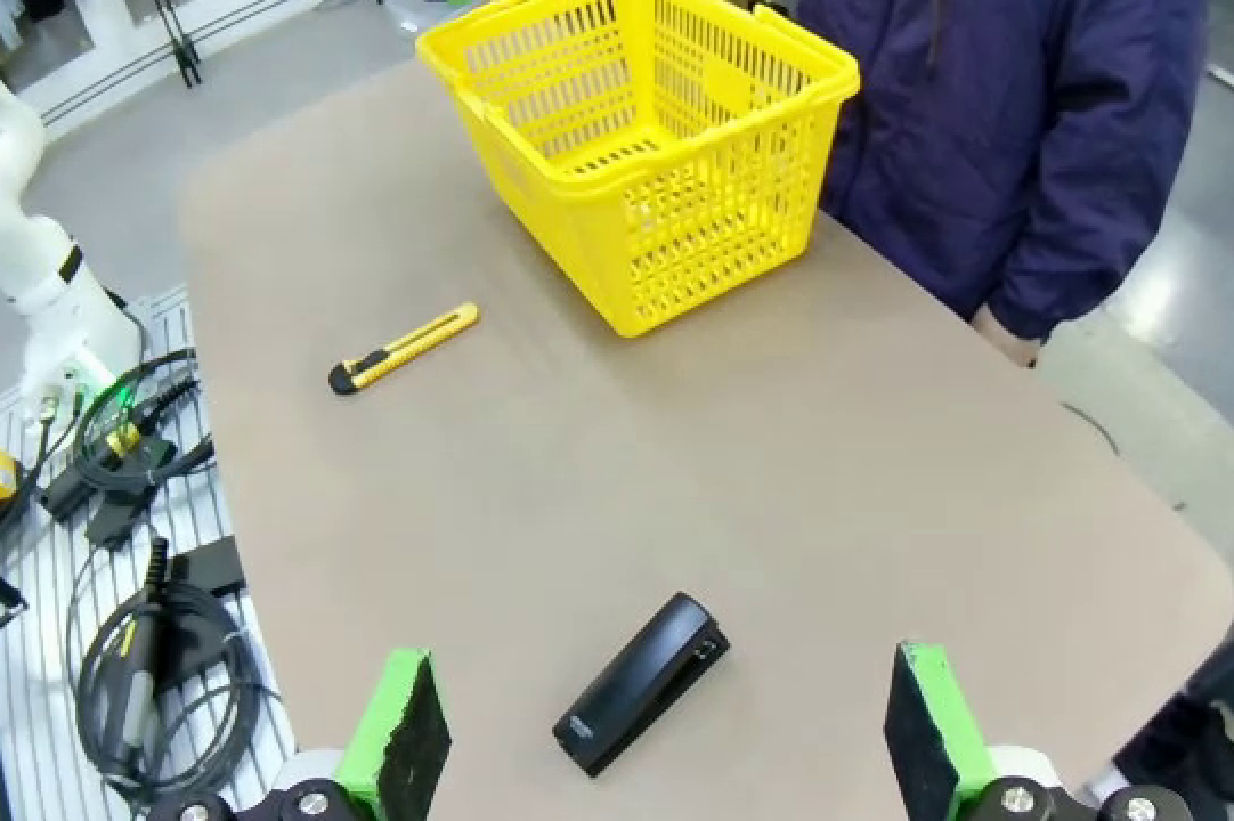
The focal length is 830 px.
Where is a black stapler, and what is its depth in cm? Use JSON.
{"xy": [644, 683], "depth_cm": 44.6}
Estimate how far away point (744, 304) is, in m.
0.69
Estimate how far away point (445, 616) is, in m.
0.54
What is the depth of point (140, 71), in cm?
335.9
